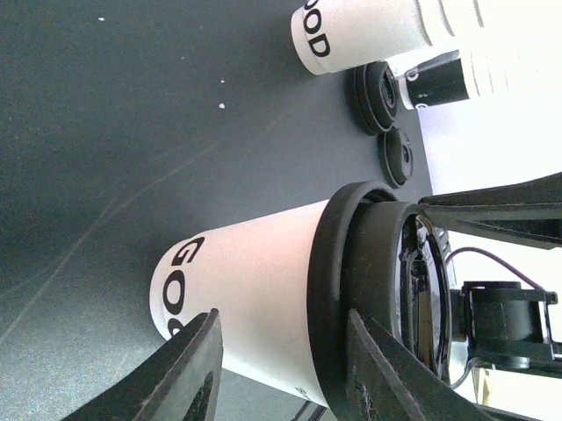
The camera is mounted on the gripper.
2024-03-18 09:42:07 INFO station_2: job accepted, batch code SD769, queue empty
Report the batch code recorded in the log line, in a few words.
Batch code SD769
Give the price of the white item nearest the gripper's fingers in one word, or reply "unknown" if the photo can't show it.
Unknown
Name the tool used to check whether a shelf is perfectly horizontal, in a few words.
A spirit level
Estimate the left/right move needed to align the gripper with the takeout coffee located at (x=255, y=298). Measure in millimetres. Return JSON. Positive means right.
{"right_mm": -10}
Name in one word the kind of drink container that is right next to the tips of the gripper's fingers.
Cup
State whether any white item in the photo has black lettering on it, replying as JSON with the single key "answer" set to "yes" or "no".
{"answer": "yes"}
